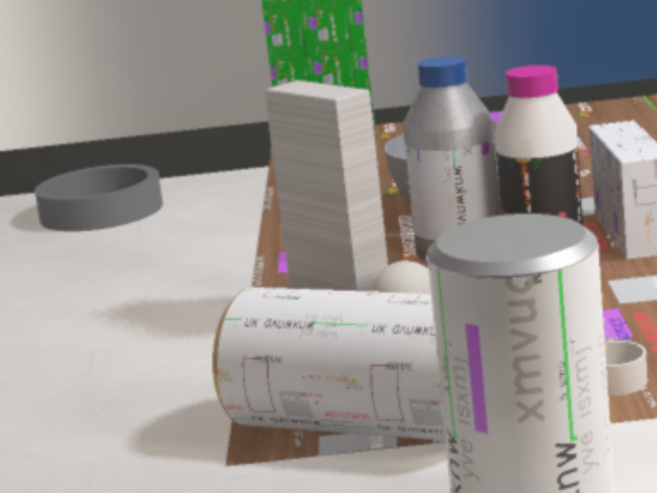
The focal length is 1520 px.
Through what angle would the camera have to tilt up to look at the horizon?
18°.
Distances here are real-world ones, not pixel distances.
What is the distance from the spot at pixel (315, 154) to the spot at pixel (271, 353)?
17.4 centimeters.
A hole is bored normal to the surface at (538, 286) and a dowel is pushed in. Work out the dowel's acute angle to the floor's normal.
90°.
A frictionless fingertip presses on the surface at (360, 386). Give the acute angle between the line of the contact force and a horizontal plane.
6°.
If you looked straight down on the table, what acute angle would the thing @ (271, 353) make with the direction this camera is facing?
65°.
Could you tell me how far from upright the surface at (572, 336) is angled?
0°.
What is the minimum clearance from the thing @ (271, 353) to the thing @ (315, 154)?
8.9 centimeters.
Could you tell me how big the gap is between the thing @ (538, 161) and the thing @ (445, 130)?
0.6 centimeters.
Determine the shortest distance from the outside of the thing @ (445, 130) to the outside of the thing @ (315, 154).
7.3 centimeters.
